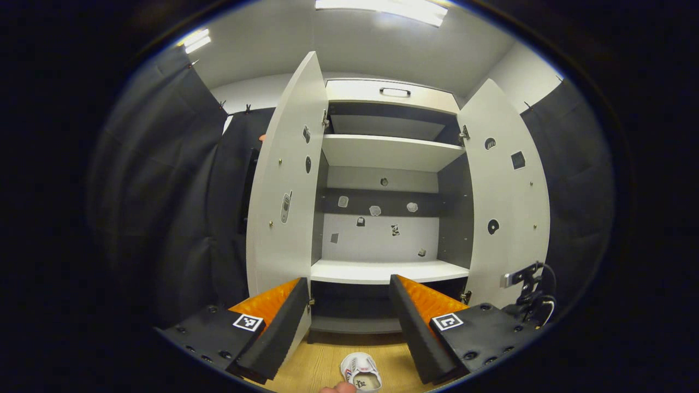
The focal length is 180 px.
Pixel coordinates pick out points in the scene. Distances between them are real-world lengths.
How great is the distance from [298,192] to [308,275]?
237 mm

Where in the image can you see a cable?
(555, 279)

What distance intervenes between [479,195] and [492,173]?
0.086 m

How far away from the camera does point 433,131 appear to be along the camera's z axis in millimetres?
633

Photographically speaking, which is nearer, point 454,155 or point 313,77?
point 313,77

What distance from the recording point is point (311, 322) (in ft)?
1.322

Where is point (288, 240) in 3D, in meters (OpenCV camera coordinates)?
(-0.100, 0.076, 0.270)

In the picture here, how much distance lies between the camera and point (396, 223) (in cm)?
69.2

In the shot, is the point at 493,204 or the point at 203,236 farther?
the point at 203,236

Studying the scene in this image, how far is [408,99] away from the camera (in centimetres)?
49.5

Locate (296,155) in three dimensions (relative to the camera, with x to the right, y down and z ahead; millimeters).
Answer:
(-93, -89, 293)

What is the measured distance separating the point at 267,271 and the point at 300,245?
0.469 feet

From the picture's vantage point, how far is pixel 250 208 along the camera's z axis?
7.05 inches

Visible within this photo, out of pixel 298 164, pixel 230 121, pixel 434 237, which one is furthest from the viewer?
pixel 230 121

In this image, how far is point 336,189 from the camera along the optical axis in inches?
28.63

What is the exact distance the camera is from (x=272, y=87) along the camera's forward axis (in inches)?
52.41

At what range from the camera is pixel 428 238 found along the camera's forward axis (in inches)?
26.44

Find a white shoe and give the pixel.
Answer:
(360, 371)

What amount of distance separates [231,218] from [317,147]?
802 mm
